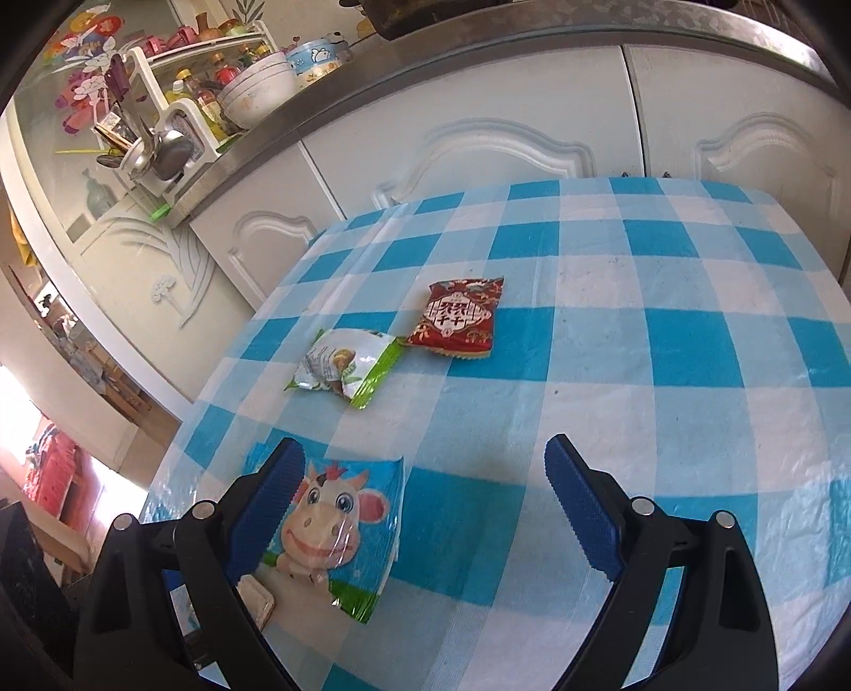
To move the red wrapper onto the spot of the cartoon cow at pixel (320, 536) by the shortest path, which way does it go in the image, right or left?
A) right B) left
B) left

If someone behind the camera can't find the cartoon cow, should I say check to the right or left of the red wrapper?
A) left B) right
A) left

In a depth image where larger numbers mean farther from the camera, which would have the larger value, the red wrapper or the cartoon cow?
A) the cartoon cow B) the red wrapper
B) the red wrapper

